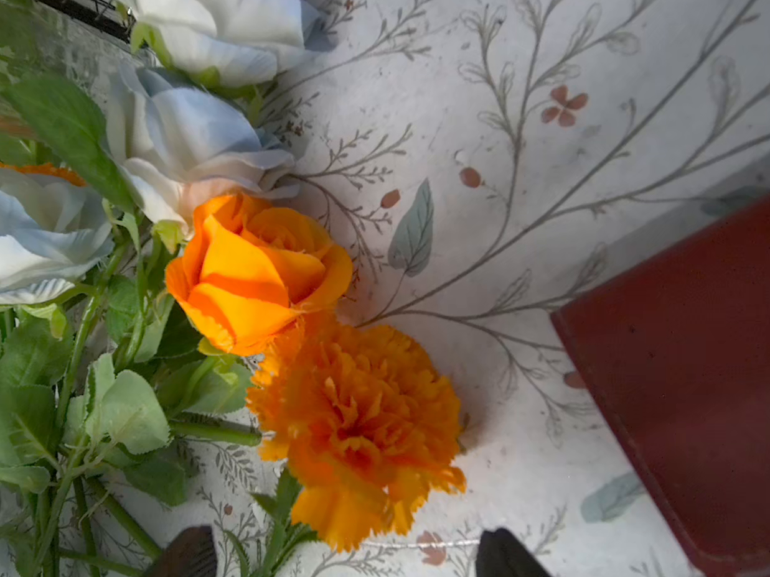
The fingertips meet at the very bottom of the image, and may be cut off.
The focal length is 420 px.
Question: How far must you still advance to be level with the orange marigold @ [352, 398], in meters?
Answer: 0.044

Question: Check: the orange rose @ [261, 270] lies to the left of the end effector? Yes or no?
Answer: yes

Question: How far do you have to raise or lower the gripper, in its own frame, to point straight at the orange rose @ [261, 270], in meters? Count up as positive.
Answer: 0.038

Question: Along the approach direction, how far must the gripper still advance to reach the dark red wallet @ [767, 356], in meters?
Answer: 0.017

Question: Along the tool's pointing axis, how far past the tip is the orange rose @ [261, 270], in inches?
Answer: 2.5

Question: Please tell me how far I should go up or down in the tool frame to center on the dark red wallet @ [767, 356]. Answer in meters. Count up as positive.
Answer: 0.038

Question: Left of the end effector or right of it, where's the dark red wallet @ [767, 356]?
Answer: right

